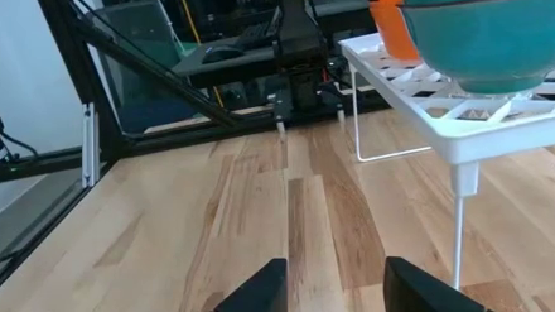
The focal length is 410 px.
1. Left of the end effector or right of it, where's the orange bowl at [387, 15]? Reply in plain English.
To reach the orange bowl at [387, 15], the hand has to go right.
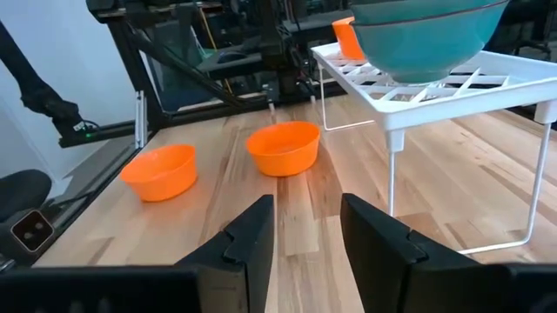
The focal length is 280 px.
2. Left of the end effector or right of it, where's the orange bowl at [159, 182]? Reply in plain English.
To reach the orange bowl at [159, 182], the hand has to go left.
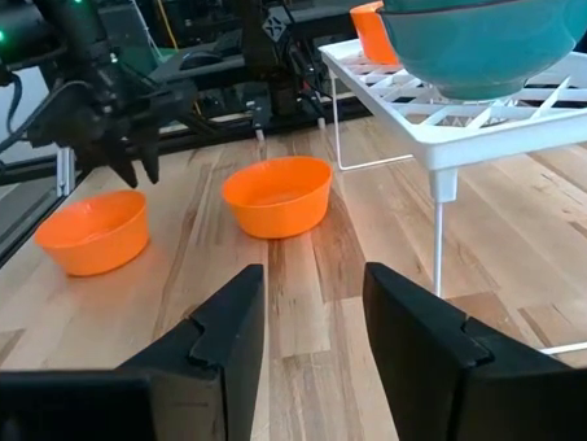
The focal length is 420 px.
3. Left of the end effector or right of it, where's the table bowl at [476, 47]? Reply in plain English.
To reach the table bowl at [476, 47], the hand has to go right.
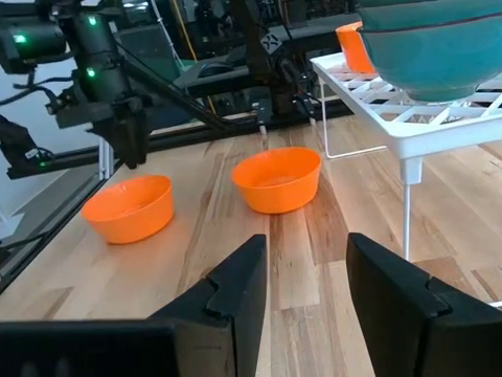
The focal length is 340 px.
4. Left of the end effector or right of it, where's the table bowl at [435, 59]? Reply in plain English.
To reach the table bowl at [435, 59], the hand has to go right.
